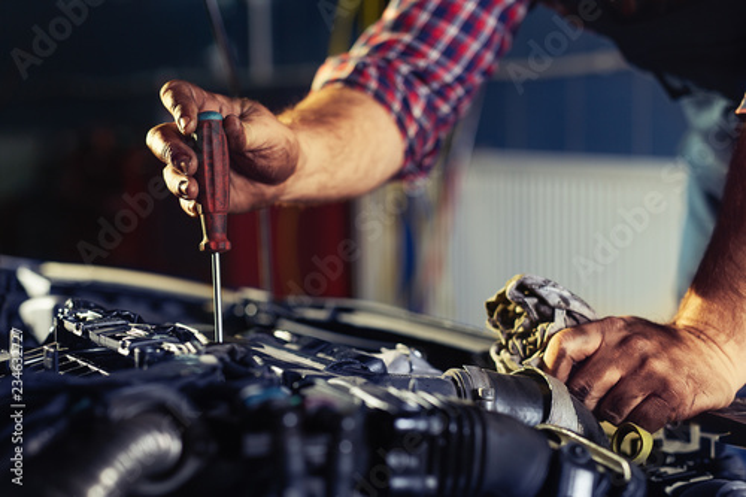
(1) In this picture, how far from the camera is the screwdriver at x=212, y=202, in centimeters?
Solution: 54.5 cm
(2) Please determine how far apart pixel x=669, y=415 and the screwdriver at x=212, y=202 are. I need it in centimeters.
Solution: 23.1 cm
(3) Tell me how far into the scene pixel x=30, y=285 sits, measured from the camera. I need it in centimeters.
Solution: 67.3 cm
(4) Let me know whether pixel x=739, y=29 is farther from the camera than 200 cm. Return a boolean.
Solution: false
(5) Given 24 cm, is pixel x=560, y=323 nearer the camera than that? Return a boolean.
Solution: false
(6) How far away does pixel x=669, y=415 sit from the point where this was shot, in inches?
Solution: 21.5 in
